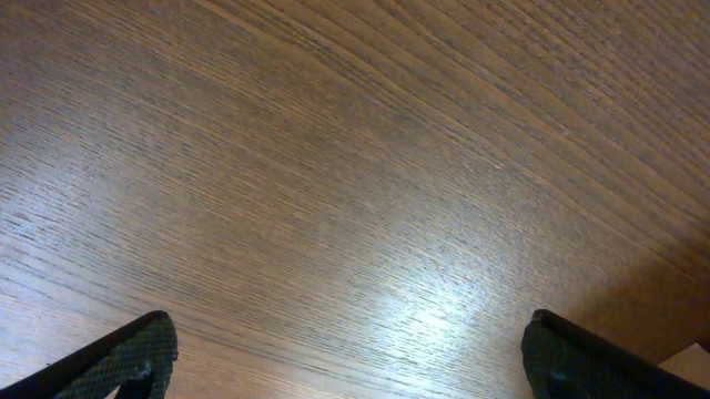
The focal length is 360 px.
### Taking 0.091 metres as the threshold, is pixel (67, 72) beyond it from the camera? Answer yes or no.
yes

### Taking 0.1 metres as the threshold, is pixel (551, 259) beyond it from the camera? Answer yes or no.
yes

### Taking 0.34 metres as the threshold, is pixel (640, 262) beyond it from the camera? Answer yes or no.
no

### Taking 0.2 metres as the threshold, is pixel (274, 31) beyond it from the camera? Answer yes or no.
no

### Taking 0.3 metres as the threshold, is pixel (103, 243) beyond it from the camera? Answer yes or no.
no

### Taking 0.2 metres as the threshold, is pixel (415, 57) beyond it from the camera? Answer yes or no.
no

